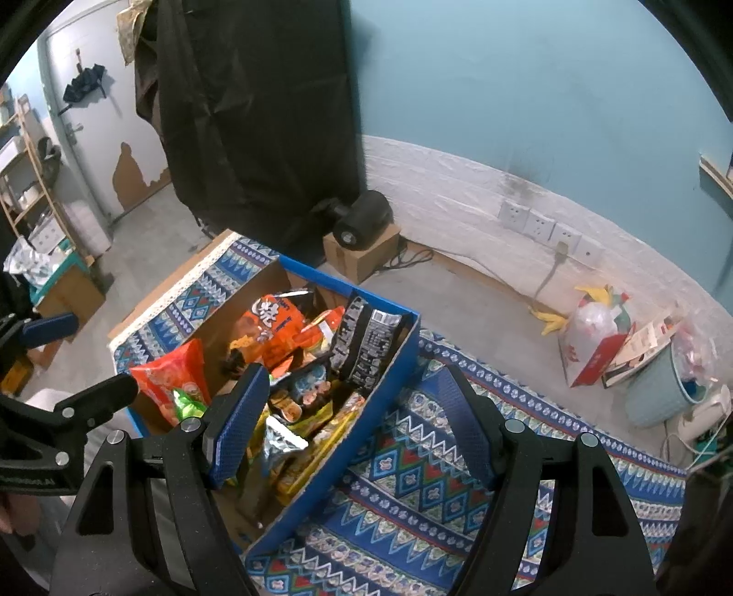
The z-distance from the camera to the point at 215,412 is 8 centimeters.
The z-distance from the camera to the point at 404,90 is 65 centimeters.
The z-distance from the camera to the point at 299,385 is 26 centimeters.
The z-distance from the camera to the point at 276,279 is 40 centimeters.
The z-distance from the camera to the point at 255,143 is 60 centimeters.
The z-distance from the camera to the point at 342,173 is 89 centimeters.
